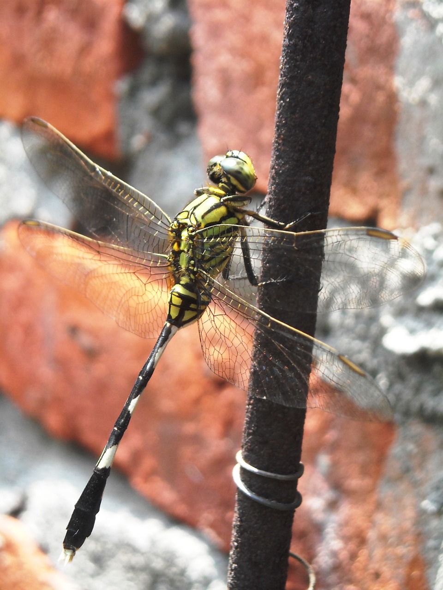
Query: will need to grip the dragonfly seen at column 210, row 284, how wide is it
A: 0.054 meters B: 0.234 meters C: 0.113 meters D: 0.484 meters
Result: A
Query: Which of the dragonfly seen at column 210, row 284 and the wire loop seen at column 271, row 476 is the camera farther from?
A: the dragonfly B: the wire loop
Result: A
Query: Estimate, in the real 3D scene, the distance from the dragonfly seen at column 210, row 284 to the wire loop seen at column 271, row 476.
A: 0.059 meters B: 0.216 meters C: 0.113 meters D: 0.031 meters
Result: D
